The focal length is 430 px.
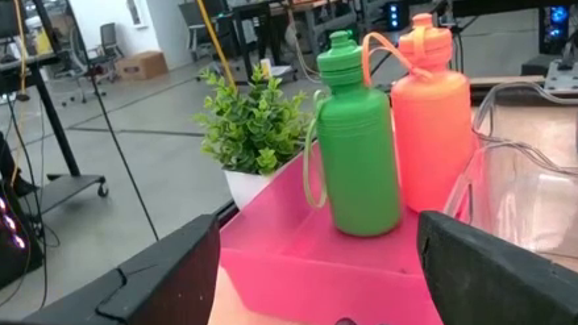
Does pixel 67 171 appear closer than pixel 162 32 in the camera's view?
Yes

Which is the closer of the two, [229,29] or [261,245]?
[261,245]

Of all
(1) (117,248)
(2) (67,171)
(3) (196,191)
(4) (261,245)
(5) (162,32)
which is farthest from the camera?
(5) (162,32)

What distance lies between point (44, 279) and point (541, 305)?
7.671 ft

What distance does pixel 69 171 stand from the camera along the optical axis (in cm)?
281.6

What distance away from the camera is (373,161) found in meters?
0.393

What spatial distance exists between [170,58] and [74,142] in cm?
227.1

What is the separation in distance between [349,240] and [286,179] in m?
0.089

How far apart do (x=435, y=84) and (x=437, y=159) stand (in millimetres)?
71

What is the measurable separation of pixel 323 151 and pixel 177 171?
2.519 metres

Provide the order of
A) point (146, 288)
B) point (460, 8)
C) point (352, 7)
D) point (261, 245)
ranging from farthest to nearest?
point (352, 7), point (460, 8), point (261, 245), point (146, 288)

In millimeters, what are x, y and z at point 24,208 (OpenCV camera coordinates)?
(-1520, 264, 2396)

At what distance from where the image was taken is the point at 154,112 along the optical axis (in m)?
4.337

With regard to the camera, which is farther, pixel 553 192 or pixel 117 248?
pixel 117 248

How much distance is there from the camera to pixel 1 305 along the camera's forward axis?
6.162 ft

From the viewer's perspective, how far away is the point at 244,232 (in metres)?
0.388

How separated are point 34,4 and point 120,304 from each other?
2.682 metres

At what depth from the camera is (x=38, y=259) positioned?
2155 mm

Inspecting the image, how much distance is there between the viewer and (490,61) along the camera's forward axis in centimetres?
324.8

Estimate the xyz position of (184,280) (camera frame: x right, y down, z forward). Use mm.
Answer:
(-19, 22, 79)

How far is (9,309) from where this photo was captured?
183.8cm

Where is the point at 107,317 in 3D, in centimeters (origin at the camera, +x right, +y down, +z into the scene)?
(-2.5, 2.1, 5.7)

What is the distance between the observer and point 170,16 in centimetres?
573.1
